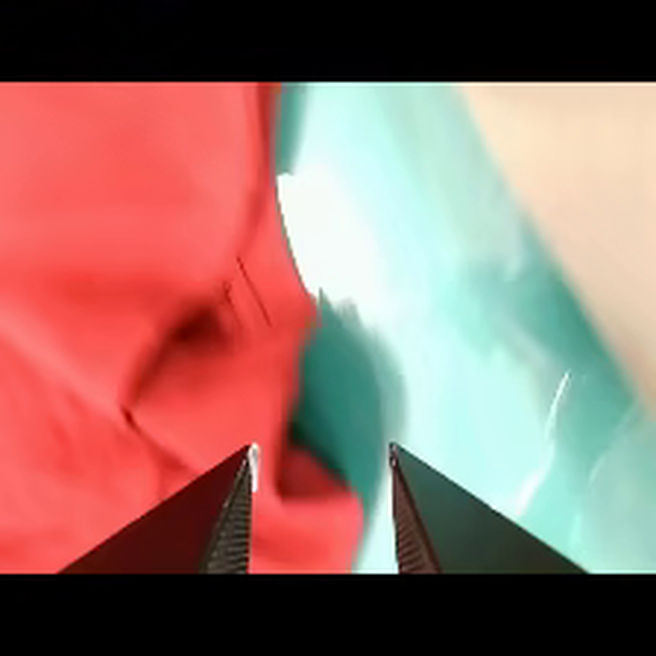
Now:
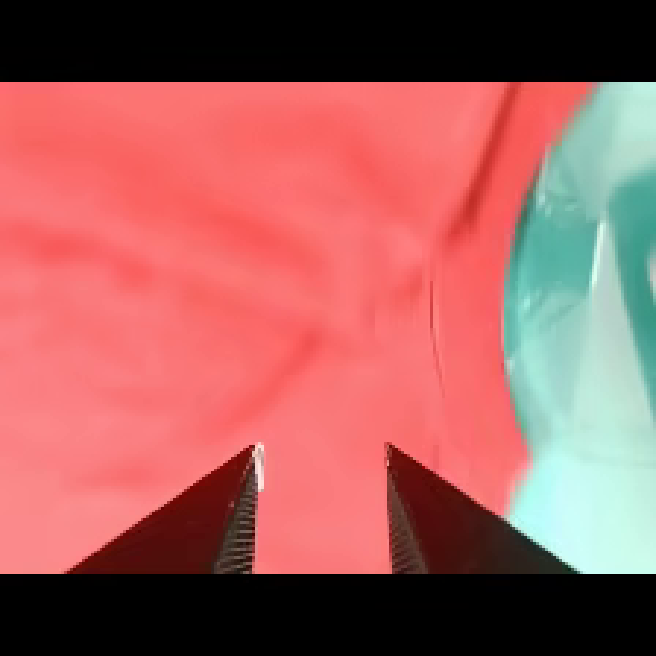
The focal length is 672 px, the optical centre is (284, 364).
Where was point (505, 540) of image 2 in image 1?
on the gripper
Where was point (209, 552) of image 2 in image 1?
on the gripper
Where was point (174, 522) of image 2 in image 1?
on the gripper
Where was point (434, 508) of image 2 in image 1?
on the gripper
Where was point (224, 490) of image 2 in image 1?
on the gripper
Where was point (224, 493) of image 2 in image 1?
on the gripper
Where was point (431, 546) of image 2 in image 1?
on the gripper
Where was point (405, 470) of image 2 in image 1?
on the gripper
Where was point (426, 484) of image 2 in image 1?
on the gripper
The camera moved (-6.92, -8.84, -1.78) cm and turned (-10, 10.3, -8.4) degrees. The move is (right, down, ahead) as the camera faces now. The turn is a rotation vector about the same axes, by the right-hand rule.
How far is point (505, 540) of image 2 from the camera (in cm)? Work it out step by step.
In image 1: it moves with the camera, so can't triangulate
Estimated depth ≈ 11.5 cm
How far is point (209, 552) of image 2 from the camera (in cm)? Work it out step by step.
In image 1: it moves with the camera, so can't triangulate
Estimated depth ≈ 11.7 cm
